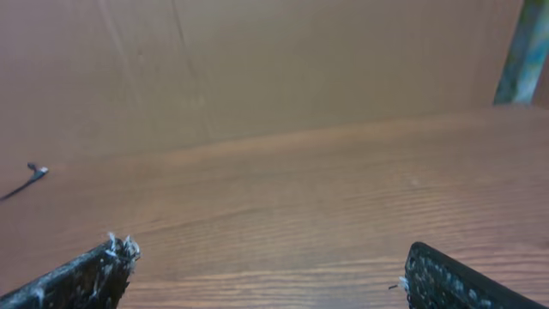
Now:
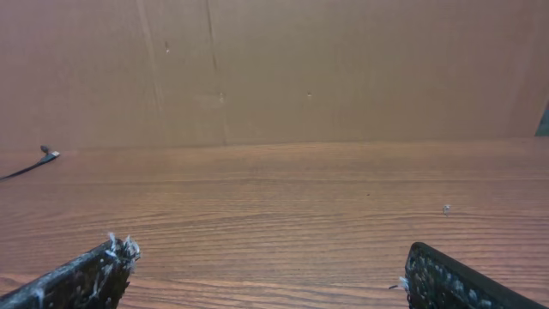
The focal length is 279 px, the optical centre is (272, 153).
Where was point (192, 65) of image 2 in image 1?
[168, 70]
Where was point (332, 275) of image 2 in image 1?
[317, 258]
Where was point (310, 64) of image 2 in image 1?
[282, 59]
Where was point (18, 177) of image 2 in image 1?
[11, 198]
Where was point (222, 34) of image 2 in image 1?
[193, 37]
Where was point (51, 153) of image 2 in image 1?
[40, 169]
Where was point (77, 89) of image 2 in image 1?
[55, 104]
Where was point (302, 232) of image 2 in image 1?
[289, 221]
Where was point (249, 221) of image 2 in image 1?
[240, 217]
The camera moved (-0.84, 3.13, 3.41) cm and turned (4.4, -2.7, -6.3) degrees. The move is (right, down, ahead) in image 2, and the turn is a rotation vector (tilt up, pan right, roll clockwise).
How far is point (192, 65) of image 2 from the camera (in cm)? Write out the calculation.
In image 1: (168, 70)
Lens distortion: small
Corrected for the turn = (168, 70) rotated by (-4.4, 2.7, 6.3) degrees = (193, 84)
Disparity in y = 84 − 65 = 19 px
Pixels from centre = 84 − 153 = -69 px
Depth = (focal length × move down − pixels from centre × move ahead) ÷ disparity = (279 × 3.13 − (-69) × 3.41) ÷ 19 = (873.27 − (-235.29)) ÷ 19 = 1108.56 ÷ 19 = 58.3 cm
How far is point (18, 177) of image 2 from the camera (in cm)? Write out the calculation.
In image 1: (11, 198)
Lens distortion: small
Corrected for the turn = (11, 198) rotated by (-4.4, 2.7, 6.3) degrees = (28, 190)
Disparity in y = 190 − 177 = 13 px
Pixels from centre = 190 − 153 = 37 px
Depth = (focal length × move down − pixels from centre × move ahead) ÷ disparity = (279 × 3.13 − 37 × 3.41) ÷ 13 = (873.27 − 126.17) ÷ 13 = 747.1 ÷ 13 = 57.5 cm
